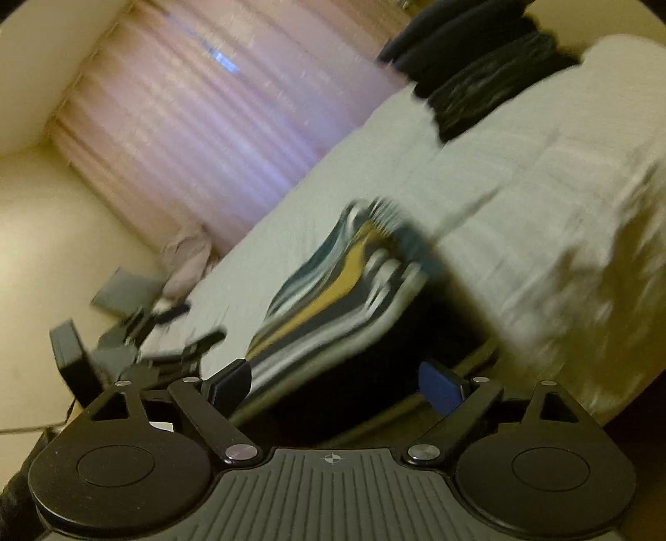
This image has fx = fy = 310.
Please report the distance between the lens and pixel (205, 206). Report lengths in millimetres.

The depth is 2175 mm.

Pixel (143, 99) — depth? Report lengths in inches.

Maybe 65.5 in.

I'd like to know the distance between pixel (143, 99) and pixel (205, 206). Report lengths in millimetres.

approx 1031 mm

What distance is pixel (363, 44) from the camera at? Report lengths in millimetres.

The depth is 1657 mm.

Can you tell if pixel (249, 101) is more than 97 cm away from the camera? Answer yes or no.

yes

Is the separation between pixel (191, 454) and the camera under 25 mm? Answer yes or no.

no

